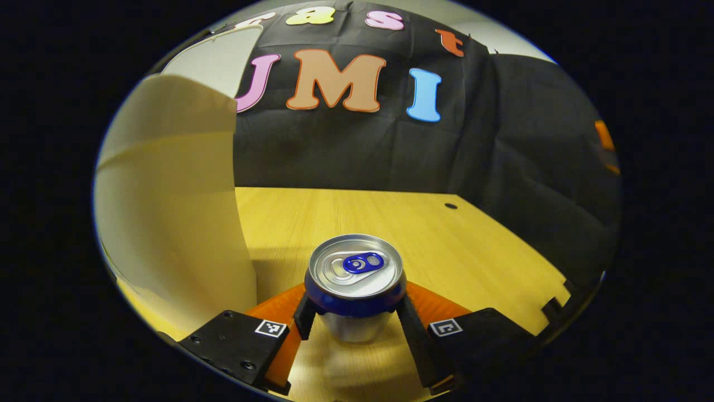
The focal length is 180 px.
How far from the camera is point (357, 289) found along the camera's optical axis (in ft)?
0.30

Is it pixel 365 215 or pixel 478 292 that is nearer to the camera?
pixel 478 292

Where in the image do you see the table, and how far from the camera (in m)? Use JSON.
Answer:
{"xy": [446, 246], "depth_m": 0.371}

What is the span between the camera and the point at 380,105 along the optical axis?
0.56m

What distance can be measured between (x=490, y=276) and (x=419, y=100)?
694 mm

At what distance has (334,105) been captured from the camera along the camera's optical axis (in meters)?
0.53

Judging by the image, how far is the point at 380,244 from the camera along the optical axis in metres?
0.12

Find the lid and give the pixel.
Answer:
(218,61)

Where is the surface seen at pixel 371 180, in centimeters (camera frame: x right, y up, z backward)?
(6.2, 10.2, -70.7)

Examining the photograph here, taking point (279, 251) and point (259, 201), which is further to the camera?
point (259, 201)

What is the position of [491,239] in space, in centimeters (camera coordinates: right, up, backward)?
(41.0, -12.7, -41.0)

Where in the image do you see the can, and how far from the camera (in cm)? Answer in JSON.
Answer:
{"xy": [355, 274], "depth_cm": 10.1}

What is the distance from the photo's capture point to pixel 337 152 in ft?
2.05

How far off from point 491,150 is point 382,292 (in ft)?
2.42

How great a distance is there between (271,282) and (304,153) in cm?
51.4

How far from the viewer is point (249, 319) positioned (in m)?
0.06

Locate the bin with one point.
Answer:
[167,212]

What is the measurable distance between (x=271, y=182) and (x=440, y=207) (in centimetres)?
65.3

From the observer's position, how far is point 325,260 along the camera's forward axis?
0.11 metres

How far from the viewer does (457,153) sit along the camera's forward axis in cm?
59.7

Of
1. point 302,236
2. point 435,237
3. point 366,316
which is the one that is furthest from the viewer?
point 435,237
